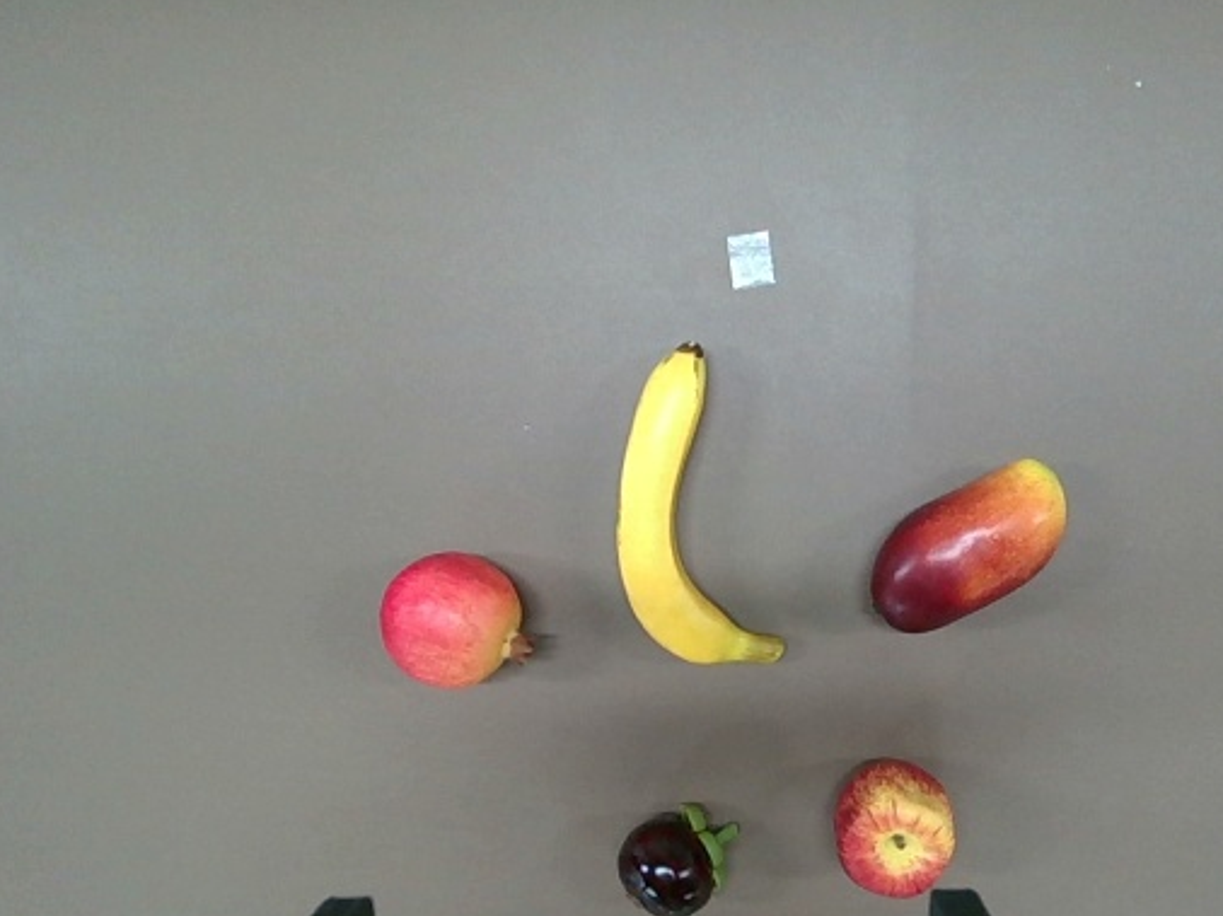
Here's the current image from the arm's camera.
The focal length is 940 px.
<question>How wide does the hand have to open to take the apple at (x=895, y=839)? Roughly is fine. Reply in plain English.</question>
<answer>Around 3 inches across.</answer>
<question>Please determine how far apart the banana at (x=675, y=612) and the small white tag at (x=750, y=262) are. Roughly is fine. Reply in plain English.</question>
<answer>Roughly 8 inches in a straight line.</answer>
